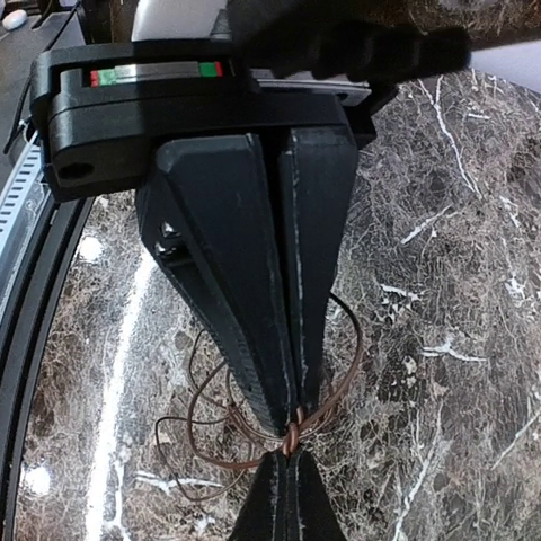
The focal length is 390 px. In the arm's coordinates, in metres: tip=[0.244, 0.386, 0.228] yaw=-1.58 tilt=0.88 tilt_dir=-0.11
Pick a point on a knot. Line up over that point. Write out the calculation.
Knot: at (291, 440)
Where the gripper would land: (255, 446)
Offset right in the image ≈ 0.001 m
Offset up in the image ≈ 0.008 m
Image right, in the arm's axes = (cos(yaw), sin(yaw)) = (cos(-1.58), sin(-1.58)) = (-0.009, -1.000)
Image up, in the arm's axes = (-sin(yaw), cos(yaw)) = (1.000, -0.009)
Move = offset right × image right + offset up × image up = 0.001 × (-0.009, -1.000) + 0.008 × (1.000, -0.009) = (0.008, -0.001) m
Goal = tip + move = (0.244, 0.386) + (0.008, -0.001) = (0.252, 0.385) m
Distance to move = √(0.008² + (-0.001)²) = 0.008 m
Lined up before the move (within 0.02 m)? 0.008 < 0.02, so yes
